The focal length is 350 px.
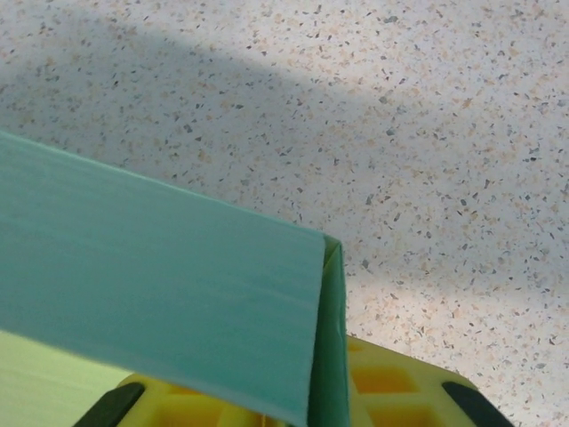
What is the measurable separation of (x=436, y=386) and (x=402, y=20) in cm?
18.4

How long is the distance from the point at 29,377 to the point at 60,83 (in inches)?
5.83

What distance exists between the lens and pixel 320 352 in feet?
0.241

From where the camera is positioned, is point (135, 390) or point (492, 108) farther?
point (492, 108)

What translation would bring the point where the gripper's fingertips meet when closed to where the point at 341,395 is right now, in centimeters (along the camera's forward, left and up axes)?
(-3.3, -0.8, 0.4)

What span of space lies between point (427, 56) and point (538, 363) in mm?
164

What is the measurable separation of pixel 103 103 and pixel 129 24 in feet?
0.146

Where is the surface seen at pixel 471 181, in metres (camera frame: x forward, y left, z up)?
(0.176, -0.094, 0.018)

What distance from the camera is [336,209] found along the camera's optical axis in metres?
0.174

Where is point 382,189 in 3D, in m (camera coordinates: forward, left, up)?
(0.175, -0.049, 0.014)

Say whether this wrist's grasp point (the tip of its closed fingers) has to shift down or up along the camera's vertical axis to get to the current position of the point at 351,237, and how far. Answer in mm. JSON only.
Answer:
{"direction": "up", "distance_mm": 25}

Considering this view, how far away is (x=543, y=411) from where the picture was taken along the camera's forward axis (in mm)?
166

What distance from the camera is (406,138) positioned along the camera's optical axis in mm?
177

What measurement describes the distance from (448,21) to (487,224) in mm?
109

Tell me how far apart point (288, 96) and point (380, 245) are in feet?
0.290

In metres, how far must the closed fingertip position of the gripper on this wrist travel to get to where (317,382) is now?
0.025

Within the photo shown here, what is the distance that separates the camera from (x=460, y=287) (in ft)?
0.561

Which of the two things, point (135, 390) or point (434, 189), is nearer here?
point (135, 390)

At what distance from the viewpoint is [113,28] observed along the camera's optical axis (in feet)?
0.591

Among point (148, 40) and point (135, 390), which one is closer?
point (135, 390)

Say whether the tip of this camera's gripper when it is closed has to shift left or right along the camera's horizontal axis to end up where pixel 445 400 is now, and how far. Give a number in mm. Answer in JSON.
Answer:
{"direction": "right", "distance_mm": 25}

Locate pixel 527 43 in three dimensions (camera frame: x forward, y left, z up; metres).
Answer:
(0.182, -0.128, 0.092)

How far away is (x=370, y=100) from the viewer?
178mm

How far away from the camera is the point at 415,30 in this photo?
0.182 meters

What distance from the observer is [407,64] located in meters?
0.180
